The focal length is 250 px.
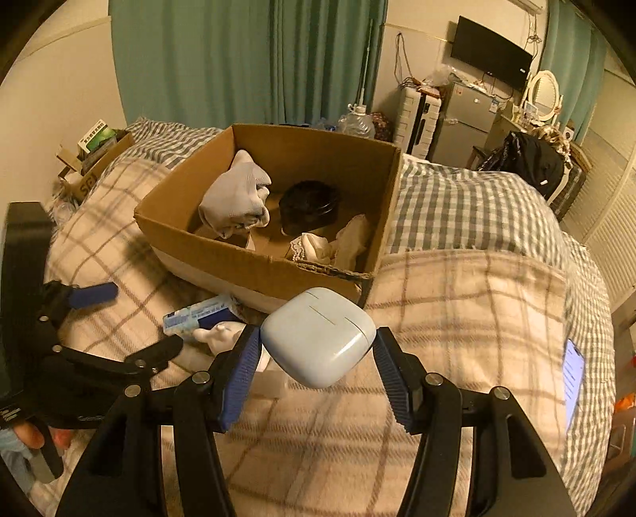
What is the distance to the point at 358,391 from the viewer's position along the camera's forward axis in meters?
0.164

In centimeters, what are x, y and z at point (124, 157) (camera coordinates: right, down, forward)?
(-35.4, -20.0, 30.9)

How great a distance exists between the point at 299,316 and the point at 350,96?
7.373 ft

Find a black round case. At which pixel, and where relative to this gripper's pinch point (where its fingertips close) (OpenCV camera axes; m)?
(310, 205), offset (-0.010, -0.107, 0.145)

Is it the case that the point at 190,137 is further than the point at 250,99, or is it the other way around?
the point at 250,99

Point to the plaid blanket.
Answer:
[456, 318]

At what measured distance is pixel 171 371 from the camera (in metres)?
0.182

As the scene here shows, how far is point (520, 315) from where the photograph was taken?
174 mm

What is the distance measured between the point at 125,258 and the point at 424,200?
1.227 feet

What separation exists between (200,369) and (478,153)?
1.659 metres

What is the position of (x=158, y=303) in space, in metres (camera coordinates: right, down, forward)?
(-0.170, 0.039, 0.220)

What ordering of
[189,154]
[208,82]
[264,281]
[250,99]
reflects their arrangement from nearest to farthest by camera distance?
[264,281], [189,154], [208,82], [250,99]

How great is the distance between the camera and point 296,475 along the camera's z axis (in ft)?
0.354

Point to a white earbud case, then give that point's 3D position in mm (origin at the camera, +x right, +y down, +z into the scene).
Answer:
(318, 336), at (0, 29, 100)

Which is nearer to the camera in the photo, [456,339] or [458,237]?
[456,339]

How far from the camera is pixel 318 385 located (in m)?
0.091

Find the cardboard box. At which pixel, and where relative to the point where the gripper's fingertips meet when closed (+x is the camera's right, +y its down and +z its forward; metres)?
(254, 271), offset (-0.044, -0.034, 0.033)

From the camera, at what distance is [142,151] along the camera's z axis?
0.309 metres

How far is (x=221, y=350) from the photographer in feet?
0.578

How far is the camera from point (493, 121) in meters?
1.227

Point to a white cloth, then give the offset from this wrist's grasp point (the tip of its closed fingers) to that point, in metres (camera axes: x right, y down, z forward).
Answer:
[235,195], offset (-0.083, -0.107, 0.098)

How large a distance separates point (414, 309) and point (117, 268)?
31.1cm

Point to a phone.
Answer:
(574,374)
